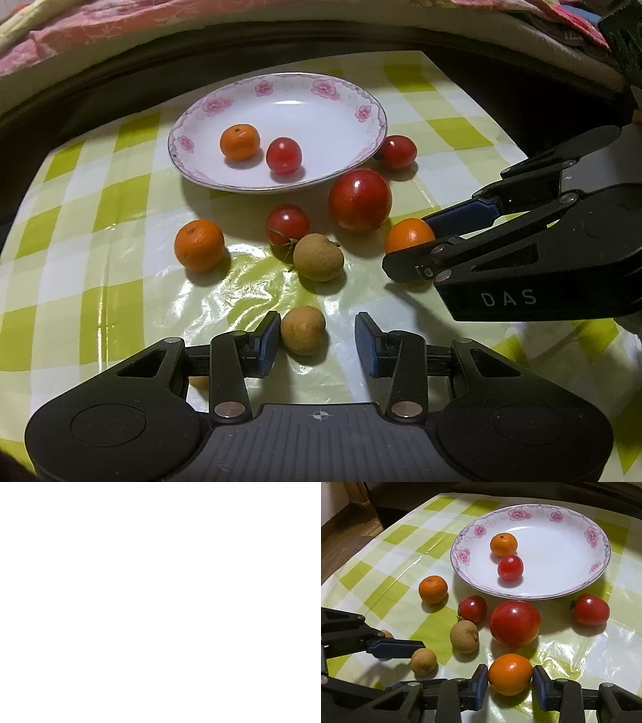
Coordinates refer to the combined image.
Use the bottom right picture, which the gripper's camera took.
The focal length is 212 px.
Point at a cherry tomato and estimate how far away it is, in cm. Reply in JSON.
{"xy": [510, 567], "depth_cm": 20.8}
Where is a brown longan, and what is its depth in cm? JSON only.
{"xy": [423, 660], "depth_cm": 16.8}
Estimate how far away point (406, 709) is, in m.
0.065
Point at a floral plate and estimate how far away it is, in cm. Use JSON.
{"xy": [567, 518], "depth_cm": 25.6}
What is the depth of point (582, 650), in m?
0.180
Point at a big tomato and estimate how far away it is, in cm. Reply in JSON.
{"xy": [515, 622], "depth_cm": 16.4}
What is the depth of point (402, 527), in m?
0.342
